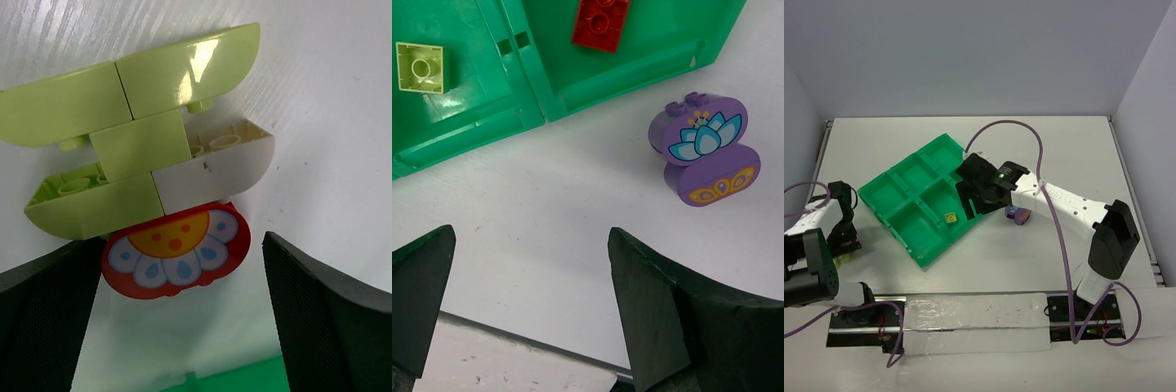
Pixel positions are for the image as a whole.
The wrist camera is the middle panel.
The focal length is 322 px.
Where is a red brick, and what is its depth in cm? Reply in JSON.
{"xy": [602, 23], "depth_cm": 21.1}
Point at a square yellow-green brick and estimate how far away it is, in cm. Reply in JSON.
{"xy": [421, 68], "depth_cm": 22.6}
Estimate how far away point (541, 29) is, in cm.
22.9
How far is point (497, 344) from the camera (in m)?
0.349
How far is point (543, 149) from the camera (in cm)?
27.0
